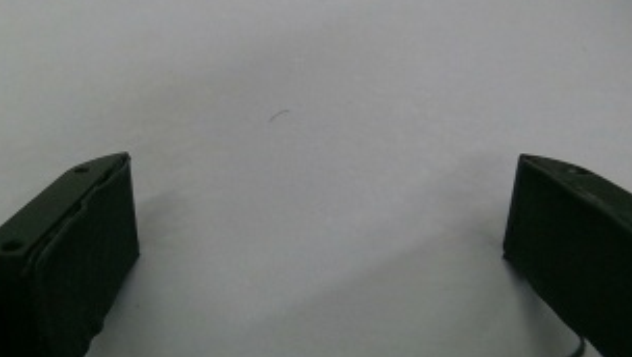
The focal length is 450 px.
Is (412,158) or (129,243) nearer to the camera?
(129,243)

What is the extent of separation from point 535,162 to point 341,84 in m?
0.06

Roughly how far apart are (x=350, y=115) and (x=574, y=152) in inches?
2.33

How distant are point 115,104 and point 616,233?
115 mm

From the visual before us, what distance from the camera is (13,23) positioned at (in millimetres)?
128

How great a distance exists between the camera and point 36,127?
0.379 ft

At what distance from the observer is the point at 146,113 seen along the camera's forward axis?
11.9cm

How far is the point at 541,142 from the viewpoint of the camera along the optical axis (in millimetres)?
123

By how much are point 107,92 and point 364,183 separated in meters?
0.07

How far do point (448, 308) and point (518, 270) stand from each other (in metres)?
0.02

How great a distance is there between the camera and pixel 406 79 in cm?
12.8

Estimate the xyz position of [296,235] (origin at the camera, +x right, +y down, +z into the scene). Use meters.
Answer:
(-0.005, 0.014, 0.109)

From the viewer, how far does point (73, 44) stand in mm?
126

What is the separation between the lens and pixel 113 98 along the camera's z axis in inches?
4.74

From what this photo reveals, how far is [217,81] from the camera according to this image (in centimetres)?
12.4

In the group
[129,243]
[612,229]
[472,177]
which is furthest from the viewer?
[472,177]

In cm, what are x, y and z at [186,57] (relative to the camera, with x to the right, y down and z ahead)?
(-3.8, -3.5, 12.7)

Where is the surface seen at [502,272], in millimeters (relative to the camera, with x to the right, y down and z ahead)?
(42, 22, 108)

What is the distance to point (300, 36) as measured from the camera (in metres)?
0.13

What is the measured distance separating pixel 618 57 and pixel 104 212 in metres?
0.14

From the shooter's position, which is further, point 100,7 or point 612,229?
point 100,7

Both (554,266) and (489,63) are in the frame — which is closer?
(554,266)

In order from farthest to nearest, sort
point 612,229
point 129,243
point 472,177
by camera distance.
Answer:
point 472,177 → point 129,243 → point 612,229
